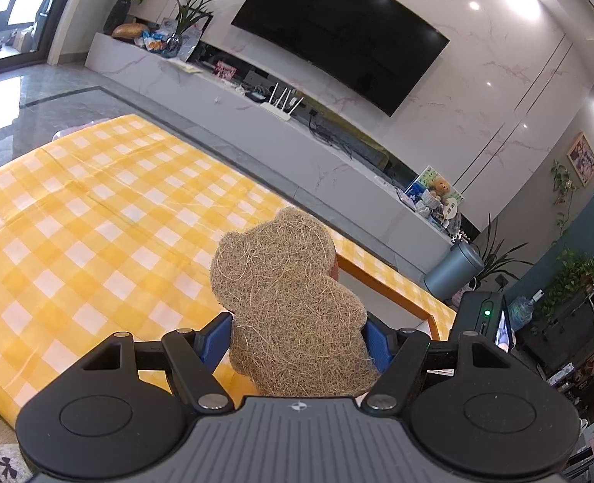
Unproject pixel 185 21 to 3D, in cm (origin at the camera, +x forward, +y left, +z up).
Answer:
(133.6, 71.6, 141.5)

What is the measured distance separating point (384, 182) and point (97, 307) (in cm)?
176.7

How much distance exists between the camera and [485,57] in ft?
4.165

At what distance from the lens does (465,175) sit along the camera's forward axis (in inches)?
67.61

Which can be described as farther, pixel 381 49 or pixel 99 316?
pixel 381 49

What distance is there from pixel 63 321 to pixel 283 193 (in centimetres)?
142.4

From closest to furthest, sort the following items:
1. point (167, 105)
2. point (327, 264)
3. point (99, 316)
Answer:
1. point (327, 264)
2. point (99, 316)
3. point (167, 105)

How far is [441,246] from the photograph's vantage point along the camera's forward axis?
5.758 ft

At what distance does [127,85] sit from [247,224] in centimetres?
184.0

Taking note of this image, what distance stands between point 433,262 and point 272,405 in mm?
2004

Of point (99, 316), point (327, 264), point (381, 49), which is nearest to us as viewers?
point (327, 264)

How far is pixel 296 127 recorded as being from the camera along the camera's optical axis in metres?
1.575

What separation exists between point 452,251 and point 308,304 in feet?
6.056

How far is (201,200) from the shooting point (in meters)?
0.444

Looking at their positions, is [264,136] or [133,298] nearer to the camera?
[133,298]

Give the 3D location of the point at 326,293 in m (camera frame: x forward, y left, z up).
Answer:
(0.131, -0.014, -0.024)

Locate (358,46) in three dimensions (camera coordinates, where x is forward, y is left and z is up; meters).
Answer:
(1.361, -0.354, 1.132)

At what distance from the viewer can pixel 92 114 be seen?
3.694 ft

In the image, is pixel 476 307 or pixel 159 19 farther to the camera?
pixel 159 19

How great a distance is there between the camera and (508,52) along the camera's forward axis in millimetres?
1196

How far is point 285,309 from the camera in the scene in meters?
0.130

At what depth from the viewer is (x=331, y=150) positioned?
5.309 feet

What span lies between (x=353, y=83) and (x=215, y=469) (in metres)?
1.778
